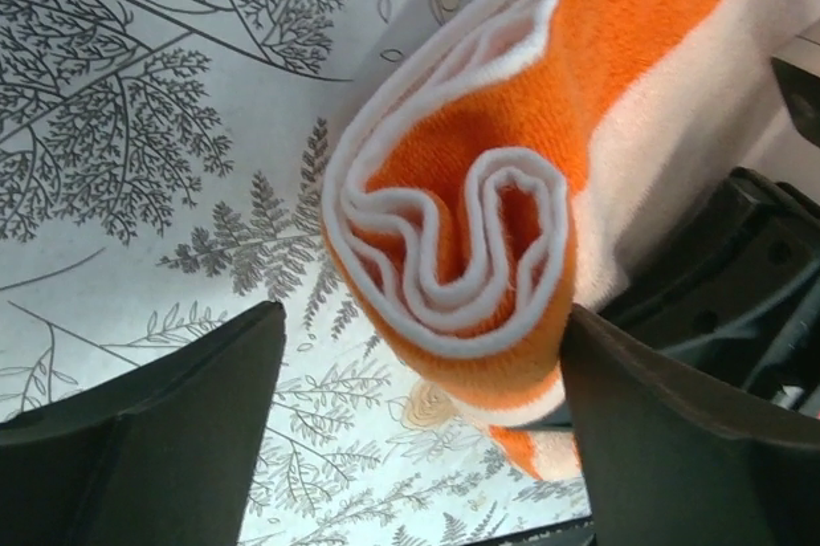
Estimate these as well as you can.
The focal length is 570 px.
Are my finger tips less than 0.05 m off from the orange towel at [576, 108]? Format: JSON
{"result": false}

